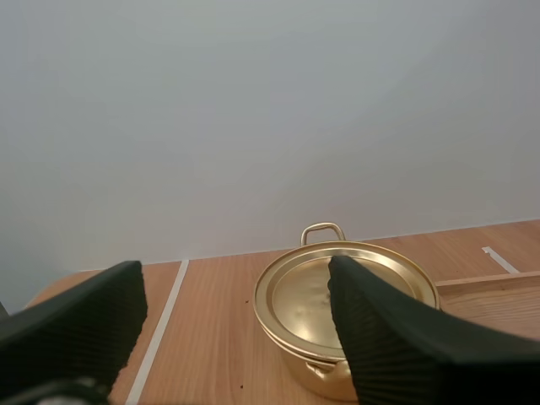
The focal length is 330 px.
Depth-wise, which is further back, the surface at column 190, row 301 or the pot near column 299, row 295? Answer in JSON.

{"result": "surface at column 190, row 301"}

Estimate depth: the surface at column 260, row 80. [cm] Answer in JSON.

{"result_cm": 42.1}

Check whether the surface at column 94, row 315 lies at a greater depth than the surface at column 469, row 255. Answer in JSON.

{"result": false}

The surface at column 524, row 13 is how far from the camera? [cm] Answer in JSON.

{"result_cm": 40.6}

